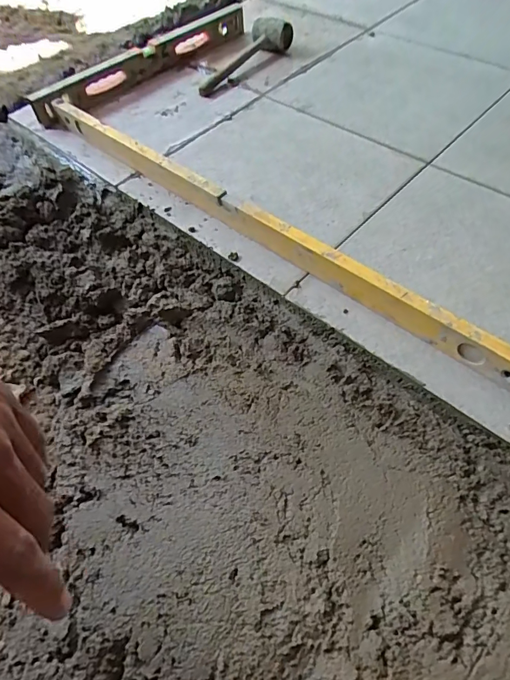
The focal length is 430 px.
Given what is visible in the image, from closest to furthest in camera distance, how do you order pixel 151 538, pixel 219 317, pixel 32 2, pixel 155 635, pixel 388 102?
1. pixel 155 635
2. pixel 151 538
3. pixel 219 317
4. pixel 388 102
5. pixel 32 2

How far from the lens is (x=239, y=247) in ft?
2.314

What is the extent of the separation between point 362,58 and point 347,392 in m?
0.918

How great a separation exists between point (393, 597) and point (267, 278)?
1.402 feet

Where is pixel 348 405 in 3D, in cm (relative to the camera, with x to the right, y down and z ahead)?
(11.6, 8.1, 53.4)

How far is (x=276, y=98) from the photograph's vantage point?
95.7 centimetres

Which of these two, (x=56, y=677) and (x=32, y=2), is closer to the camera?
(x=56, y=677)

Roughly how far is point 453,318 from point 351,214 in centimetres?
27.0

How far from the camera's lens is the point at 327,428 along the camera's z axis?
0.517 meters

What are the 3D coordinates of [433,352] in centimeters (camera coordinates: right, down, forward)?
(23.0, 1.6, 55.6)

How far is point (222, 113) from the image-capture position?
0.943 meters

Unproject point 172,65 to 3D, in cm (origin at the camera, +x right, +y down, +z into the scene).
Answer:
(-20.9, -69.7, 109.1)

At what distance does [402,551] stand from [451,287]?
0.365 metres

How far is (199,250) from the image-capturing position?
0.714 metres

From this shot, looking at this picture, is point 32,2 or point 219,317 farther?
point 32,2

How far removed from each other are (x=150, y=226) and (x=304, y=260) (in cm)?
30.1

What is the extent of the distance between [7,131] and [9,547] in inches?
39.69

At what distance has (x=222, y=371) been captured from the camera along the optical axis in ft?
1.838

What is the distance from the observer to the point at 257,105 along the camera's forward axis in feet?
3.137

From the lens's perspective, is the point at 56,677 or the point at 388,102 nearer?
the point at 56,677

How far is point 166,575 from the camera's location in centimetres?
43.7

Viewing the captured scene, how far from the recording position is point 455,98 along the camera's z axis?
35.09 inches

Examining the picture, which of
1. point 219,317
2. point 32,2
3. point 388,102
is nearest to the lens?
point 219,317
